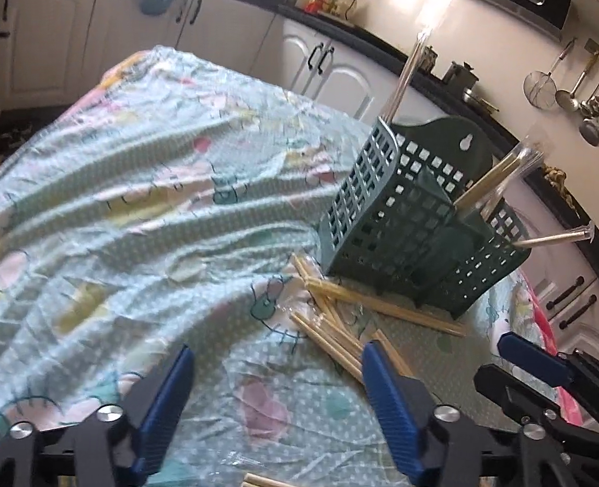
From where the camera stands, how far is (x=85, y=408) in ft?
0.362

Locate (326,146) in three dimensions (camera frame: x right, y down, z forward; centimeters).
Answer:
(4.0, -14.1, 45.7)

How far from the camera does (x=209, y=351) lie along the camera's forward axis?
170 mm

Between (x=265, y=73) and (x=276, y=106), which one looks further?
(x=265, y=73)

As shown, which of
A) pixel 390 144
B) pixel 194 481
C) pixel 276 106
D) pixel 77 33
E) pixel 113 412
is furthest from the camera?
pixel 77 33

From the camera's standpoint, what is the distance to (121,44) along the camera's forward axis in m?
1.000

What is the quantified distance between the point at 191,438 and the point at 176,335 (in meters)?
0.055

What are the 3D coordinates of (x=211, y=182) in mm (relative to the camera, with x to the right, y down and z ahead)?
(-76, -55, 275)

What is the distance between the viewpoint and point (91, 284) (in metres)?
0.163

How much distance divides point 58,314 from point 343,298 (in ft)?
0.648

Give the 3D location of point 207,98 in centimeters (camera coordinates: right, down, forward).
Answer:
(-12.7, -21.3, 42.0)

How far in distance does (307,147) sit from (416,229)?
0.771 feet

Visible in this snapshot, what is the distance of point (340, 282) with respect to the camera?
264 mm

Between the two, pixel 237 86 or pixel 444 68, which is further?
pixel 444 68

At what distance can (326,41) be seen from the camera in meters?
1.084

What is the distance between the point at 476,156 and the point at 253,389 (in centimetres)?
27.6

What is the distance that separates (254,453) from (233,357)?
0.187 ft

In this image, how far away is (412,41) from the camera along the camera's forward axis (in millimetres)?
1345

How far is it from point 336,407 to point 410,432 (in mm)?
124

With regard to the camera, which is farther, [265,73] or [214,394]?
[265,73]

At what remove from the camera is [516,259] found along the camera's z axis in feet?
0.843

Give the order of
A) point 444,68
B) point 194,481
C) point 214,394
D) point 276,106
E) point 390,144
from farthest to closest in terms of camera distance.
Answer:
point 444,68 → point 276,106 → point 390,144 → point 214,394 → point 194,481

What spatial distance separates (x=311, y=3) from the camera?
1.439 metres
